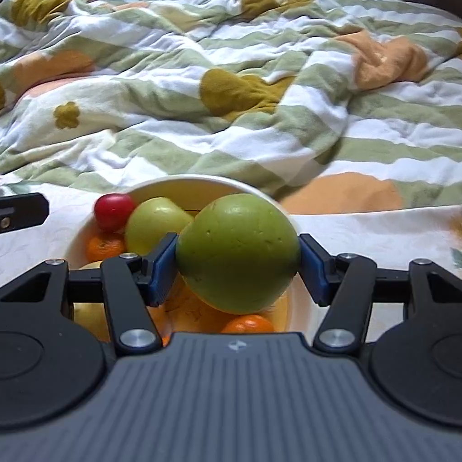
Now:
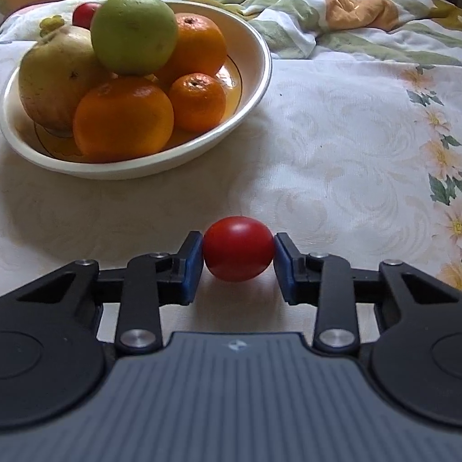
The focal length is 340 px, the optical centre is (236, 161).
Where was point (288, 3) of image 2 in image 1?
[314, 73]
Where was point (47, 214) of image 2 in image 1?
hidden
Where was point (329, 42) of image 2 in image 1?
[360, 107]
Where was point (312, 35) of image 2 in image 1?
[342, 106]
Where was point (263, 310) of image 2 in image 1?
out of view
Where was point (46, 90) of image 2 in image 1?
hidden
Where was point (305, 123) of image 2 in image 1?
hidden
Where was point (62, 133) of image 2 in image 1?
hidden
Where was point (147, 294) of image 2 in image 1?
on the gripper
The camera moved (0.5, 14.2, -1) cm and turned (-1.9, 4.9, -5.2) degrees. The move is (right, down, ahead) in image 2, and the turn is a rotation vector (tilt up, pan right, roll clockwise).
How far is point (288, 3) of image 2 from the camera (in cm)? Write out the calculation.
Match in image 1: (314, 73)
Lens distortion: too large to triangulate
Depth by eye ≈ 61.6 cm
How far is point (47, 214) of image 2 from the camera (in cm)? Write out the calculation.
Match in image 1: hidden, so can't triangulate
Depth by eye ≈ 17.6 cm
